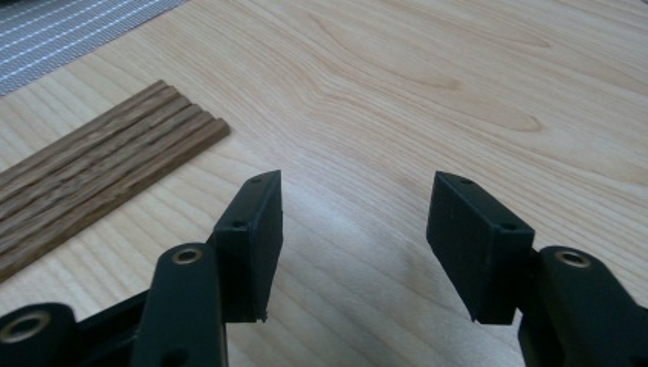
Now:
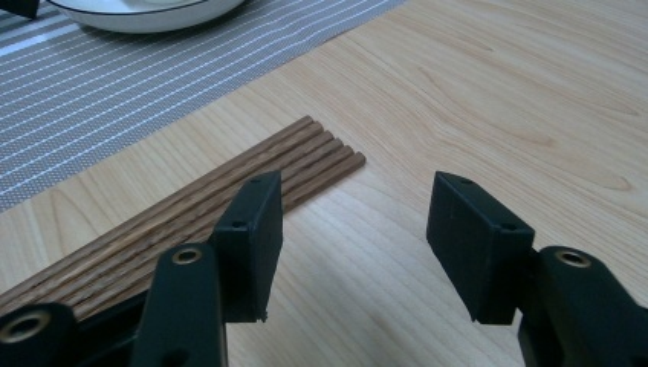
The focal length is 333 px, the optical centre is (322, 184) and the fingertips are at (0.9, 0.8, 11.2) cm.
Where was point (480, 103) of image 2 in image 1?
[377, 47]
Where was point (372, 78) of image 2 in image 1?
[251, 31]
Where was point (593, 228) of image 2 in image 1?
[499, 179]
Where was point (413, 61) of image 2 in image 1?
[302, 8]
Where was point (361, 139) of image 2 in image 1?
[229, 103]
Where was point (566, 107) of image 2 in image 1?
[474, 45]
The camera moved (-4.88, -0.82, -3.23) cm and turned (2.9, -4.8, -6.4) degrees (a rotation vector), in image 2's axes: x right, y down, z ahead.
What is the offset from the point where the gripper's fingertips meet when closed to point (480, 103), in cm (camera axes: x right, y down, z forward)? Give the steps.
Same point in image 1: (377, 47)
Lens distortion: small
Corrected for the turn = (377, 47) rotated by (-2.9, 4.8, 6.4) degrees = (419, 72)
Disparity in x = 419 − 480 = -61 px
Pixels from centre = 419 − 322 = 97 px
Depth = (focal length × move right − pixels from centre × move ahead) / disparity = (333 × (-4.88) − 97 × (-3.23)) / (-61) = (-1625.04 − (-313.31)) / (-61) = -1311.73 / (-61) = 21.5 cm
Right of the camera = (x − centre x) × depth / focal length = (480 − 322) × 21.5 / 333 = 10.2 cm
Down from the camera = (y − centre y) × depth / focal length = (103 − 184) × 21.5 / 333 = -5.2 cm
From the fingertips = (right, down, depth) − fingertips = (10.2, -5.2, 21.5) − (0.9, 0.8, 11.2) = (9.3, -6.0, 10.3) cm
If I closed now, would that point be between the fingertips? no
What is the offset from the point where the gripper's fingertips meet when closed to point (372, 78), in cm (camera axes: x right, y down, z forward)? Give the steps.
Same point in image 1: (251, 31)
Lens distortion: small
Corrected for the turn = (251, 31) rotated by (-2.9, 4.8, 6.4) degrees = (297, 47)
Disparity in x = 297 − 372 = -75 px
Pixels from centre = 297 − 322 = -25 px
Depth = (focal length × move right − pixels from centre × move ahead) / disparity = (333 × (-4.88) − (-25) × (-3.23)) / (-75) = (-1625.04 − 80.75) / (-75) = -1705.79 / (-75) = 22.7 cm
Right of the camera = (x − centre x) × depth / focal length = (372 − 322) × 22.7 / 333 = 3.4 cm
Down from the camera = (y − centre y) × depth / focal length = (78 − 184) × 22.7 / 333 = -7.2 cm
From the fingertips = (right, down, depth) − fingertips = (3.4, -7.2, 22.7) − (0.9, 0.8, 11.2) = (2.5, -8.0, 11.5) cm
If I closed now, would that point be between the fingertips? no
